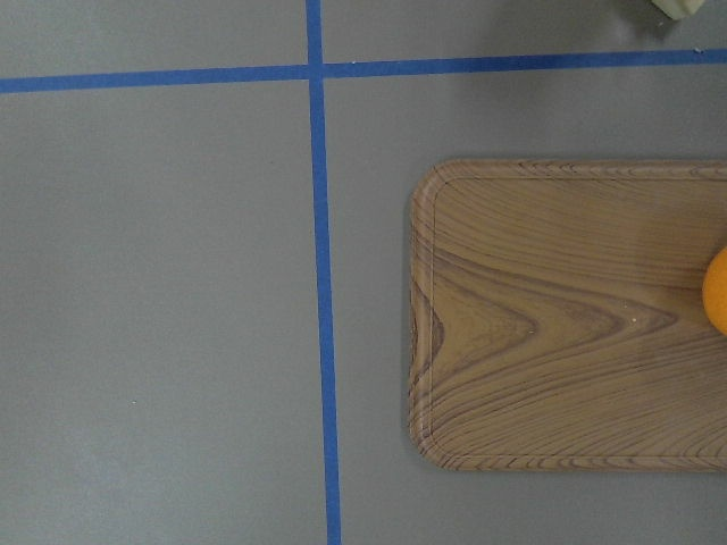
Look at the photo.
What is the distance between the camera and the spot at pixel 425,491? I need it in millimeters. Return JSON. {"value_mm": 390}
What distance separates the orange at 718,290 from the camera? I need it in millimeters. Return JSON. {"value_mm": 325}
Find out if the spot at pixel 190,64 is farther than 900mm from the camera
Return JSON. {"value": false}
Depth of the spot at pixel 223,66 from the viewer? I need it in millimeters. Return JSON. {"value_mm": 369}
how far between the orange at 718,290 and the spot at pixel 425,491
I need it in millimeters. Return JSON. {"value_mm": 239}
